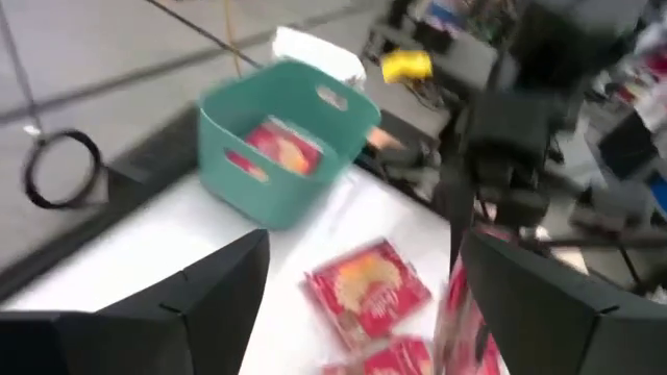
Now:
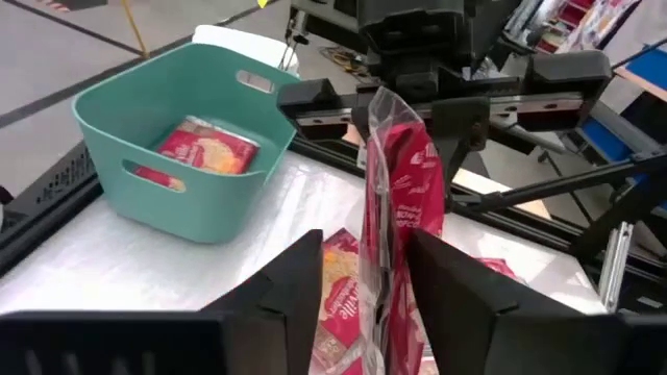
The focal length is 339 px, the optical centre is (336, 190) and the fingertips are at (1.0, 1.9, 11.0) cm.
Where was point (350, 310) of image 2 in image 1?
[380, 311]
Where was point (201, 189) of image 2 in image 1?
[280, 183]
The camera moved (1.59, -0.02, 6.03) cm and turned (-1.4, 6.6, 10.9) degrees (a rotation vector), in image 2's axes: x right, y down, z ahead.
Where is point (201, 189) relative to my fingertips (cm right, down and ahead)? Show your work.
Match in image 1: (280, 183)
Lens distortion: small
Without the rotation = (280, 183) rotated by (1.4, -6.6, -10.9) degrees = (238, 189)
Parallax in x = 238 - 201 = 37 px
Pixels from centre = 238 - 336 = -98 px
Depth = (focal length * move right - pixels from centre * move ahead) / parallax = (339 * 1.59 - (-98) * 6.03) / 37 = (539.01 - (-590.94)) / 37 = 1129.95 / 37 = 30.5 cm
Right of the camera = (x - centre x) * depth / focal length = (201 - 336) * 30.5 / 339 = -12.1 cm
Down from the camera = (y - centre y) * depth / focal length = (189 - 190) * 30.5 / 339 = -0.1 cm
Offset = (right, down, depth) - fingertips = (-12.1, -0.1, 30.5) - (1.0, 1.9, 11.0) = (-13.1, -2.0, 19.5) cm
Between the fingers? no
